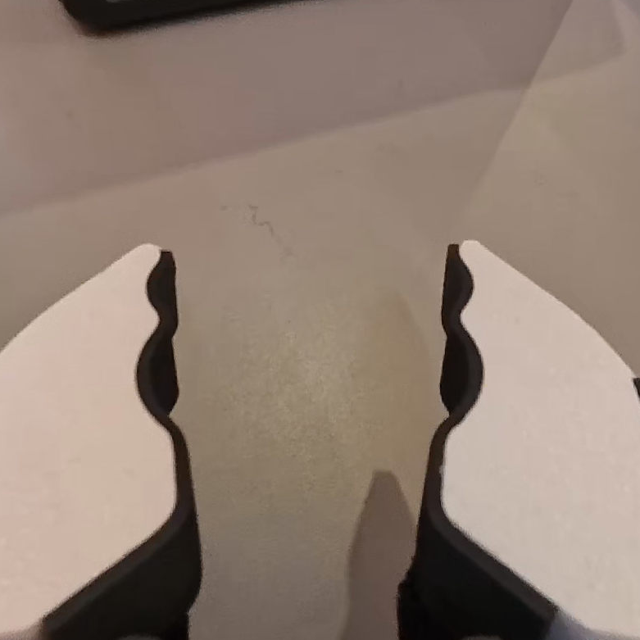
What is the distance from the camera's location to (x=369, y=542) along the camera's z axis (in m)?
0.173

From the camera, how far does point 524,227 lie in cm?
23.3

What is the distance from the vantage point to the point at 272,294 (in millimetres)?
207

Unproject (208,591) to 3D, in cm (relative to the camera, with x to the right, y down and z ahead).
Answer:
(-2.7, 6.5, 16.3)

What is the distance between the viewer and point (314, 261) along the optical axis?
0.214 m

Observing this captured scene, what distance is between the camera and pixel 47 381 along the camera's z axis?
0.297 feet

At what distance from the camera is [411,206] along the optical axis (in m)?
0.231

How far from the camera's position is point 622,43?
294 mm

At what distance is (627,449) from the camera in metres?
0.080

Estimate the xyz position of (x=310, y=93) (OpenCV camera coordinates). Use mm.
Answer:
(-4, -89, 253)

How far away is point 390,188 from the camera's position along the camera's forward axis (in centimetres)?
23.4

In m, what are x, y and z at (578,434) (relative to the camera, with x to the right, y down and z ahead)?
(0.032, 0.014, 0.083)
